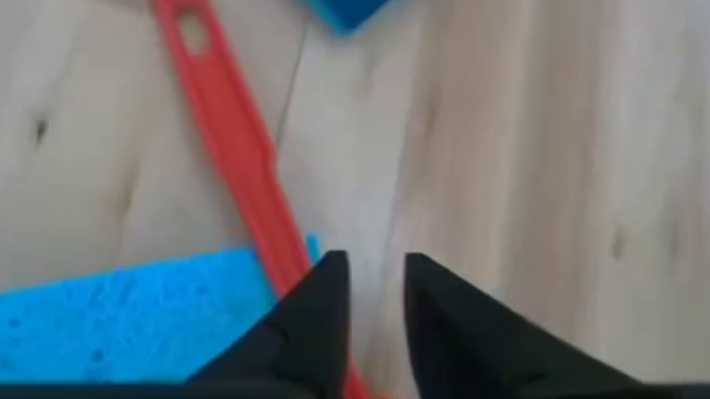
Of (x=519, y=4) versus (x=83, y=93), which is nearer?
(x=83, y=93)

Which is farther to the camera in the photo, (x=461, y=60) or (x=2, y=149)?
(x=461, y=60)

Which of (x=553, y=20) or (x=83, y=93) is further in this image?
(x=553, y=20)

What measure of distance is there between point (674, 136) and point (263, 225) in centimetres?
17.4

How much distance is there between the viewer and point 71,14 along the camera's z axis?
174 mm

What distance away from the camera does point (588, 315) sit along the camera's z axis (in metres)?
0.208

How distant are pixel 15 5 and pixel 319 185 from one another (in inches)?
4.62

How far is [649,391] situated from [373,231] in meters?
0.151

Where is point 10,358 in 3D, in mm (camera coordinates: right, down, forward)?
(-102, 47, 155)

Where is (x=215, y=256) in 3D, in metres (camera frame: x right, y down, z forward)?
(-0.045, 0.018, 0.172)

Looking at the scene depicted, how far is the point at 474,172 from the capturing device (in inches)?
8.02

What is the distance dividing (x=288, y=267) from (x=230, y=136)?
4.8cm

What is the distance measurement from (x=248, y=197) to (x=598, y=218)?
0.134m

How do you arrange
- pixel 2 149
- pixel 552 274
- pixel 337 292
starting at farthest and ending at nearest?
1. pixel 552 274
2. pixel 2 149
3. pixel 337 292

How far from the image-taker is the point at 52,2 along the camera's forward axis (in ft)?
0.567

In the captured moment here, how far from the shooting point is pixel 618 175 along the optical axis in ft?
0.722

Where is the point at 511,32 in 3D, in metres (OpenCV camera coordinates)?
(0.062, -0.067, 0.218)

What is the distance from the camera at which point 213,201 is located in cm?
17.7

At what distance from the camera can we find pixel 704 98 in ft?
0.778

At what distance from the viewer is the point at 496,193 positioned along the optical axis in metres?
0.205

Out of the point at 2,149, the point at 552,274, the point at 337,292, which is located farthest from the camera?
the point at 552,274

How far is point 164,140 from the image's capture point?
0.578 ft

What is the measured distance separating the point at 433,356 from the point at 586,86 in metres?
0.172
